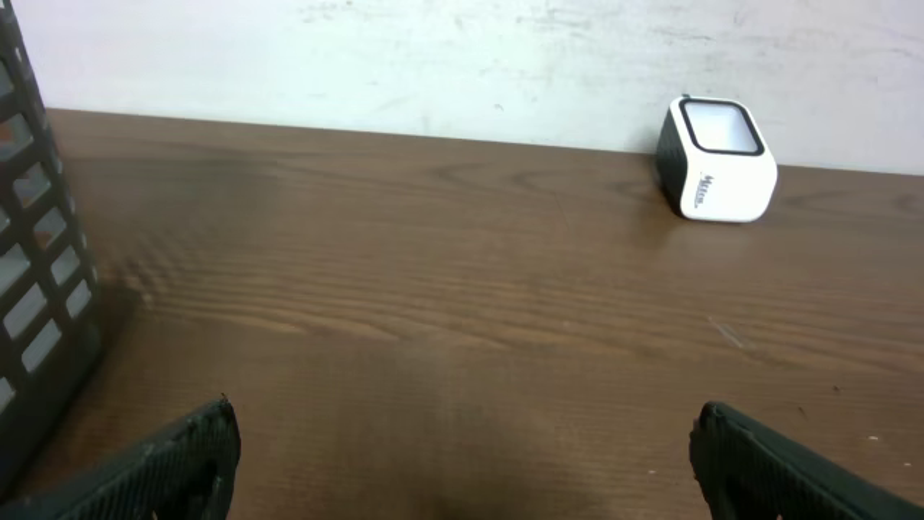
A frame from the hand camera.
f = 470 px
The grey basket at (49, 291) sits 281 millimeters from the gripper's fingertips.
